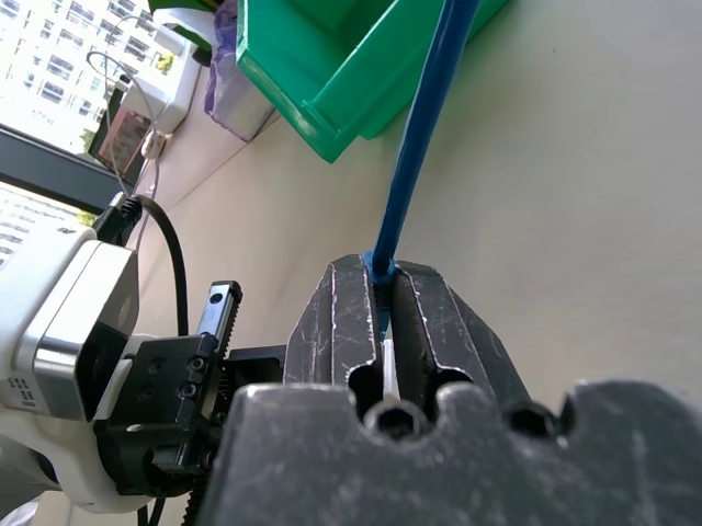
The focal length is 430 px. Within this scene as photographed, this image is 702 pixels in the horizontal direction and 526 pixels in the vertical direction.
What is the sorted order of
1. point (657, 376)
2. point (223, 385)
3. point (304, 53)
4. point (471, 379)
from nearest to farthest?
point (471, 379)
point (657, 376)
point (223, 385)
point (304, 53)

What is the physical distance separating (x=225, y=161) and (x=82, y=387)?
366 millimetres

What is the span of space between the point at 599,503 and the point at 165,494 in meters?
0.147

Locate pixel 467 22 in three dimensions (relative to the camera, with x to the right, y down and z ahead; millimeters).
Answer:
(19, -37, 67)

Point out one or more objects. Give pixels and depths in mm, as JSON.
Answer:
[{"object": "bin", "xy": [329, 83], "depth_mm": 203}]

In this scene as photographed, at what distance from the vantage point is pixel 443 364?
6.3cm

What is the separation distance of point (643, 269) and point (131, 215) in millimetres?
167

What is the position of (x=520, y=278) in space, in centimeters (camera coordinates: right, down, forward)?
(5.9, 0.6, 14.6)

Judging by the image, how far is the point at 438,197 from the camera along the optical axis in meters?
0.191

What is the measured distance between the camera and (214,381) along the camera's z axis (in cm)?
15.4

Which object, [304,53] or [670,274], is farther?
[304,53]

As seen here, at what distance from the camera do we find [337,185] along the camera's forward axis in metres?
0.256

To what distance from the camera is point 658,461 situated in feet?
0.134

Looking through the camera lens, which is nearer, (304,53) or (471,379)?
(471,379)

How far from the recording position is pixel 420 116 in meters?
0.074

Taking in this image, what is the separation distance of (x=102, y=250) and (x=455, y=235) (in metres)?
0.126

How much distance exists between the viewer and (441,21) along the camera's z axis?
0.069m

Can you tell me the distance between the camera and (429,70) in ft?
0.232
